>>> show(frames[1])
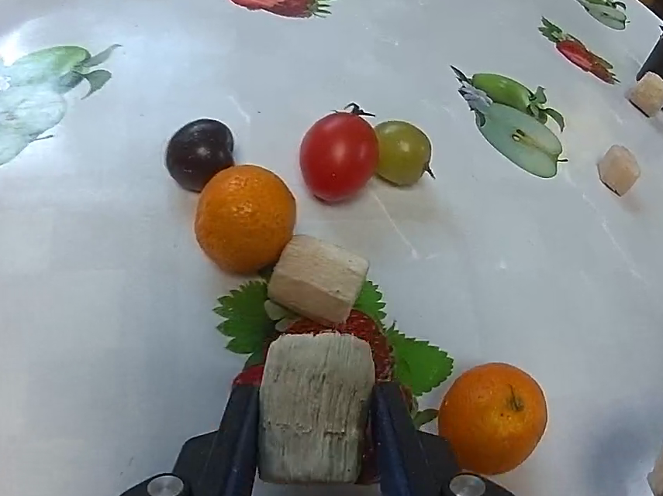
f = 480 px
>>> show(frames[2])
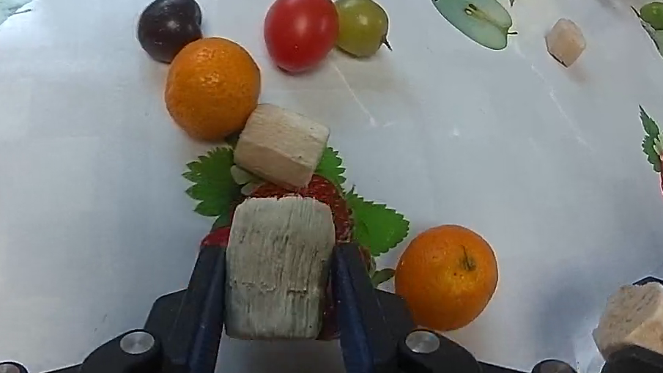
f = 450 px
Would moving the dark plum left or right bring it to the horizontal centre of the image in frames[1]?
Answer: right
